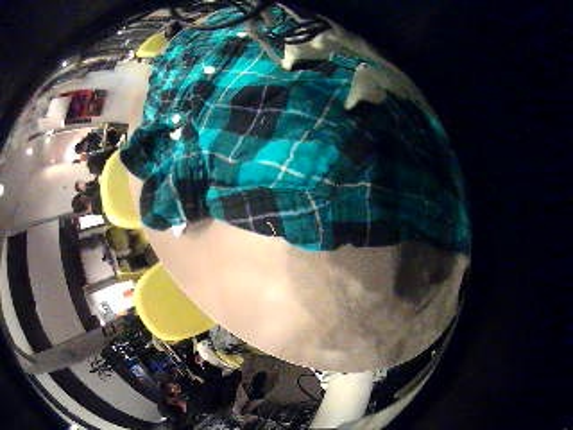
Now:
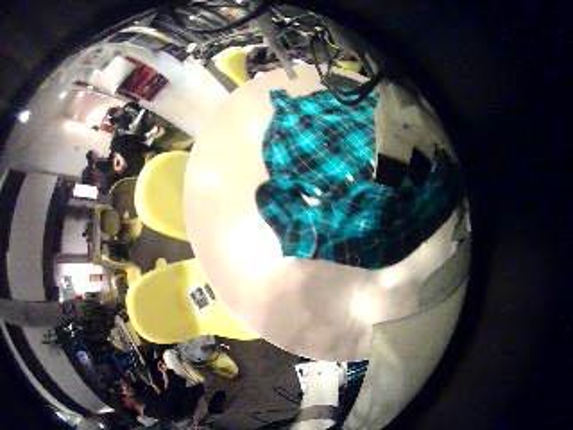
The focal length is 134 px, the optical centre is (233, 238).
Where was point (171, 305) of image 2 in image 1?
[180, 298]
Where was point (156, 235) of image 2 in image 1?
hidden
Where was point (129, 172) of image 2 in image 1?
hidden
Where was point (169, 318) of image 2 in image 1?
[181, 311]
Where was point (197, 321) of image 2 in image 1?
hidden
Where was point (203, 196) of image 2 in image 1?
hidden
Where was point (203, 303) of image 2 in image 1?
hidden
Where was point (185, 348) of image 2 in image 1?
[215, 337]
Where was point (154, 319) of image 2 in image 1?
[166, 317]
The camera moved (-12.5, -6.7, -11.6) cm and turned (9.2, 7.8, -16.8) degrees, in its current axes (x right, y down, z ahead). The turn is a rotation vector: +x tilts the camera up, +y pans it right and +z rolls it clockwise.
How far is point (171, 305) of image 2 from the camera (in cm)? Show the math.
Same point in image 1: (180, 298)
Lens distortion: too large to triangulate
Depth ≈ 71.4 cm
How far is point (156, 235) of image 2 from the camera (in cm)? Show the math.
Same point in image 1: hidden, so can't triangulate
Depth ≈ 200.7 cm
